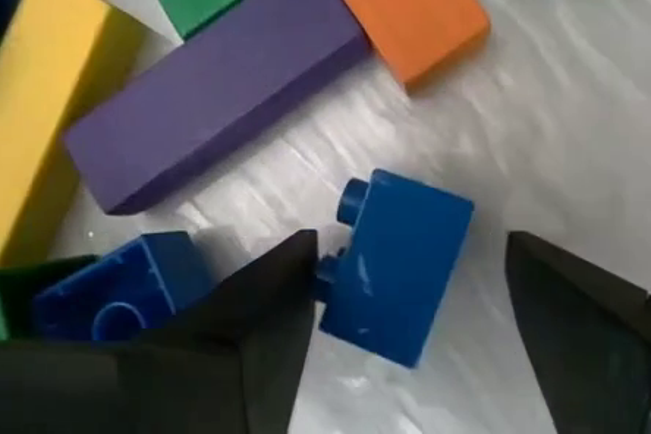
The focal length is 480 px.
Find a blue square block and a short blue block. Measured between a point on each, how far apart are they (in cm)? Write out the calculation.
Blue square block: at (119, 299), depth ≈ 10.6 cm
Short blue block: at (383, 280), depth ≈ 9.2 cm
Offset in the image plane ≈ 5.9 cm
Depth offset = 10.6 - 9.2 = 1.4 cm
Total distance = √(offset in the image plane² + depth offset²) = √(5.9² + 1.4²) = 6.1 cm
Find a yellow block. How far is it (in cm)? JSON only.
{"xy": [69, 46], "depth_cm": 11.7}
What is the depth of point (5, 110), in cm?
11.8
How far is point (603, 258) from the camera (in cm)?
11.2
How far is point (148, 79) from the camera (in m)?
0.115
